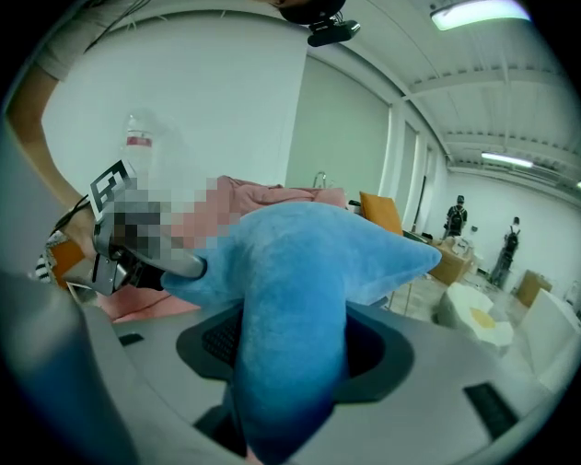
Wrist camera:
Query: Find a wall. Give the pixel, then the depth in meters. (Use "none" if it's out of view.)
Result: 207,117, 0.8m
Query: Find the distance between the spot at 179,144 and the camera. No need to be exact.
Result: It's roughly 0.8m from the lens.
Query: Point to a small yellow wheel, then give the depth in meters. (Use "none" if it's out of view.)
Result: none
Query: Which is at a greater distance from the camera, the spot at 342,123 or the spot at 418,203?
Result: The spot at 418,203, it's more distant.
